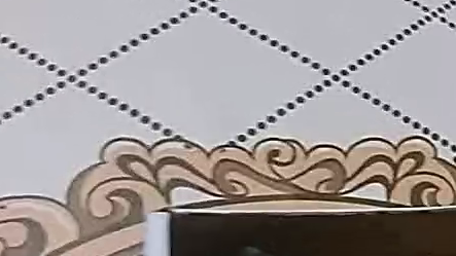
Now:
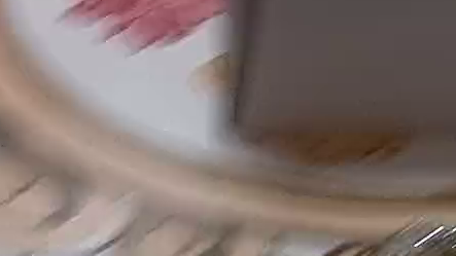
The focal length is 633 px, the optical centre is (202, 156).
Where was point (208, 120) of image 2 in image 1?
out of view
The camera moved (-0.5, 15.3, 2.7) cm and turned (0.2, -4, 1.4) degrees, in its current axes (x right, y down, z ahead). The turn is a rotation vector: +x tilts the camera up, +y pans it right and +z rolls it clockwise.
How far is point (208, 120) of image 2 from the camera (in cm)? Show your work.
Match in image 1: out of view, so can't triangulate
Estimated depth ≈ 15.7 cm
